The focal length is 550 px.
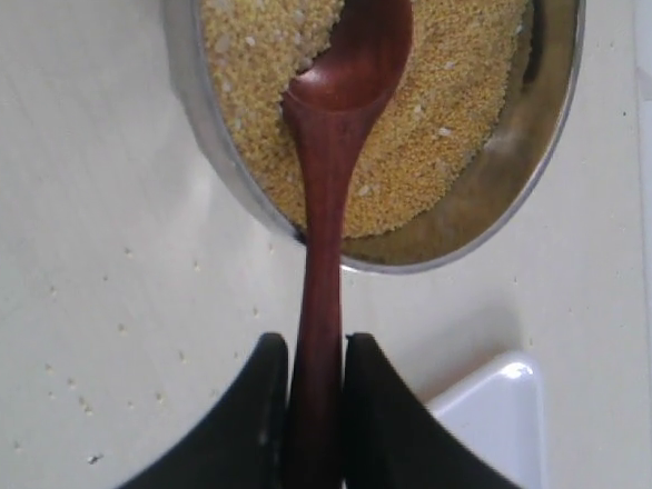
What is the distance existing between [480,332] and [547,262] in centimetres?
6.2

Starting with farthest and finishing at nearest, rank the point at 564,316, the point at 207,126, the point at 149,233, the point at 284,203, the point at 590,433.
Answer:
the point at 590,433 > the point at 564,316 > the point at 149,233 > the point at 284,203 > the point at 207,126

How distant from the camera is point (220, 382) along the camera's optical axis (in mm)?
203

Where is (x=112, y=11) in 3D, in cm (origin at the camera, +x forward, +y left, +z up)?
(15.7, 6.1, 6.7)

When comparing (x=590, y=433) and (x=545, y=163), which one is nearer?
(x=545, y=163)

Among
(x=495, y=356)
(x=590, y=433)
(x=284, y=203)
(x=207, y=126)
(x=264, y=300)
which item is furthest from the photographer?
(x=590, y=433)

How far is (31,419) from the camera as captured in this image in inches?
6.56

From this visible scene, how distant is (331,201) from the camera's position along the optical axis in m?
0.115

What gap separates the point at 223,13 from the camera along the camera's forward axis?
12.4 cm

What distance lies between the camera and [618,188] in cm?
34.2

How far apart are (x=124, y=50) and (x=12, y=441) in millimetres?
120

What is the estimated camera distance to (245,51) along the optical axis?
0.426 feet

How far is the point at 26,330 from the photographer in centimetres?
16.1

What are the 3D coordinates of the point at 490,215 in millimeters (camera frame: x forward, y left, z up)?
(177, -53, 10)

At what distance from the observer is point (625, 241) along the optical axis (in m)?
0.360

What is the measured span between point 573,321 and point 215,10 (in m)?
0.297

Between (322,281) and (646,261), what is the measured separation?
1.160 feet

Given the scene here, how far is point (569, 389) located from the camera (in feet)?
1.154

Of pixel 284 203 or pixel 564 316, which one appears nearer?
pixel 284 203

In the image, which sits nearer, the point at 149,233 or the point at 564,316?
the point at 149,233

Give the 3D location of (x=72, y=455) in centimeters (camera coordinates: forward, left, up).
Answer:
(17.6, 8.0, -6.6)

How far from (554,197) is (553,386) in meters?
0.118

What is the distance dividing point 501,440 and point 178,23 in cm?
28.5
